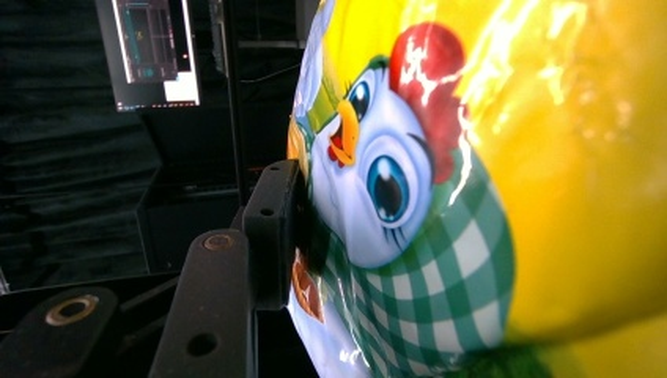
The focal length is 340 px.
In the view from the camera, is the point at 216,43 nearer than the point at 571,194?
No

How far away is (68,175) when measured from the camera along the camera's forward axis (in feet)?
6.529

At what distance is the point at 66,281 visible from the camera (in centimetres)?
221.2

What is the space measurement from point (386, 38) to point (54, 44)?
2.318 meters

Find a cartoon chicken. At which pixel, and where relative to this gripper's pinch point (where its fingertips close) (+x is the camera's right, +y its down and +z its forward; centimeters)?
[394,181], offset (0.2, -0.3, -4.5)

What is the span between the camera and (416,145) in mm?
62

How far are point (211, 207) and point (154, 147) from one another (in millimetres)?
523

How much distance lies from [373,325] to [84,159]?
2.404 metres

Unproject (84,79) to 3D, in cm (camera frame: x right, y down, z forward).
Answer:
(-133.9, -59.0, 182.0)

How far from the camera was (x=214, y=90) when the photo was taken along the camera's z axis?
165.9cm

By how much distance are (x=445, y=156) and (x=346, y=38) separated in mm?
39

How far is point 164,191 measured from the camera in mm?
1663

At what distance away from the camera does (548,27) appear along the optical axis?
0.045 m

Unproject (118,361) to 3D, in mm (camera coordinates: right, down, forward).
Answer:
(-39, 31, 61)

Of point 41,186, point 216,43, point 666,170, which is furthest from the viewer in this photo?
point 41,186

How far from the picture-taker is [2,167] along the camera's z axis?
1905 mm

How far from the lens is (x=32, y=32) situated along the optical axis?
170.4 cm

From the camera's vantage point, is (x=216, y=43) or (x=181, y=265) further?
(x=181, y=265)
